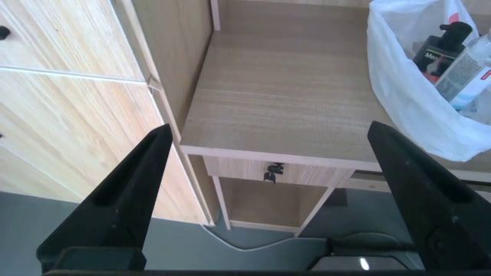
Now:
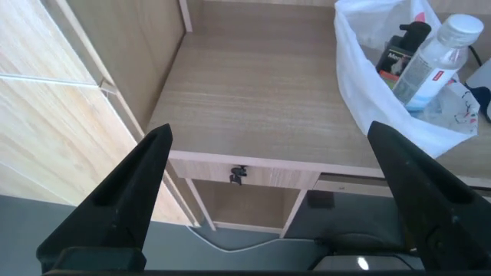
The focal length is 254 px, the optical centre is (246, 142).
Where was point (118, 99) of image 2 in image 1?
[160, 96]
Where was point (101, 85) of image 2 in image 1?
[149, 82]
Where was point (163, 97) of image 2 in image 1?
[197, 95]
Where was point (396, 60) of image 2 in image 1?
[433, 60]
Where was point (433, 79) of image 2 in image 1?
[481, 78]
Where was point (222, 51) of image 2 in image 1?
[252, 50]
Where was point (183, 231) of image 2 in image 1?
[198, 230]
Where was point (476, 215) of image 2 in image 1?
on the gripper
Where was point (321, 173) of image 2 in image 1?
[356, 171]
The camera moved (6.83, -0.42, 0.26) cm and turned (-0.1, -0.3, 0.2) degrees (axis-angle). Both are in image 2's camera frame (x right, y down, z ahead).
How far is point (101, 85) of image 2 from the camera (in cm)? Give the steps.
Same point in image 1: (149, 82)
Lens distortion: small
Corrected for the turn = (149, 82) rotated by (0.1, 0.3, -0.2) degrees = (150, 82)
Parallax in x = 150 - 101 = 49 px
Pixels from centre = 150 - 246 = -96 px
Depth = (focal length * move right - pixels from centre * move ahead) / parallax = (254 * 6.83 - (-96) * 0.26) / 49 = (1734.82 - (-24.96)) / 49 = 1759.78 / 49 = 35.9 cm
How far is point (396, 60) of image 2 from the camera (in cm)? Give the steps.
Same point in image 1: (433, 60)
Lens distortion: small
Corrected for the turn = (433, 60) rotated by (0.1, 0.3, -0.2) degrees = (435, 59)
Parallax in x = 435 - 396 = 39 px
Pixels from centre = 435 - 246 = 189 px
Depth = (focal length * move right - pixels from centre * move ahead) / parallax = (254 * 6.83 - 189 * 0.26) / 39 = (1734.82 - 49.14) / 39 = 1685.68 / 39 = 43.2 cm
